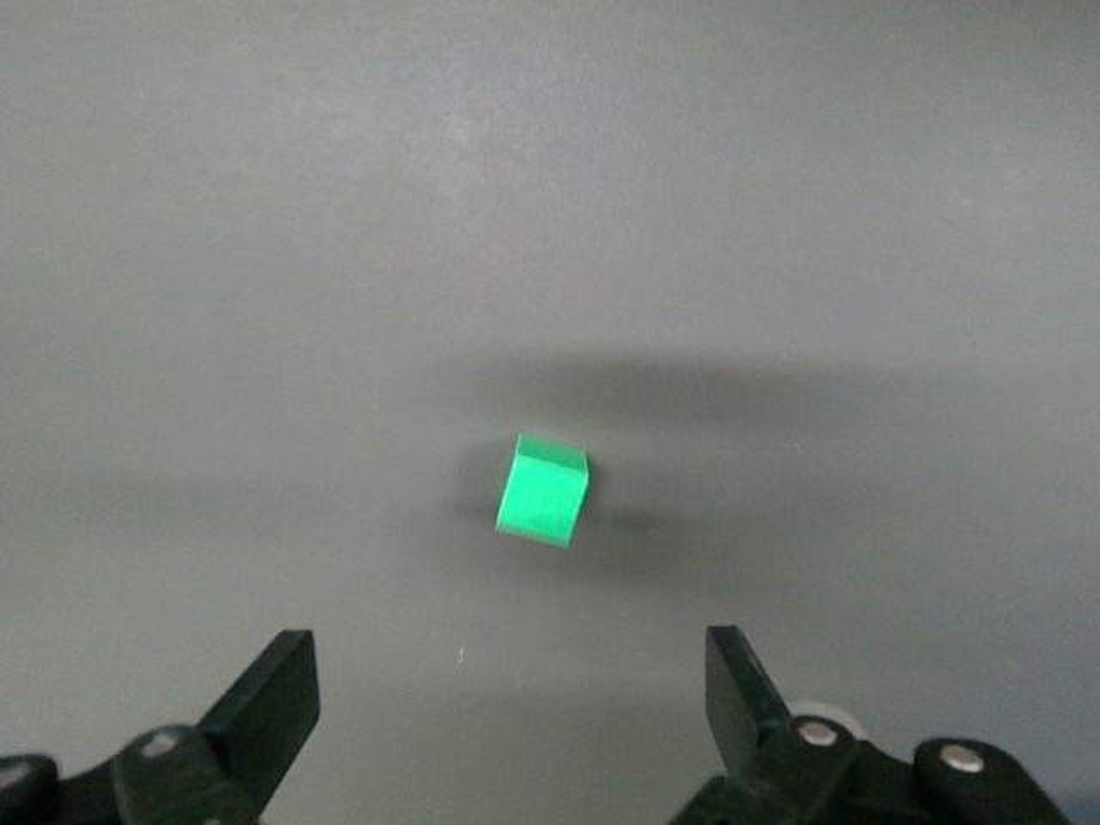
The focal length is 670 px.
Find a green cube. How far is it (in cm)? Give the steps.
Pixel: (545, 490)
Edges: (532, 538), (559, 444)
Apparent size = sqrt((559 - 532)^2 + (538 - 444)^2) = 98 px
Actual size: about 4.7 cm
Distance = focal length * actual size / apparent size = 670 * 4.7 / 98 = 32.1 cm
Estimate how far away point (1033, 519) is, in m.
0.339
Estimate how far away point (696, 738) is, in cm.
37.2
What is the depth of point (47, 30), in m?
0.277
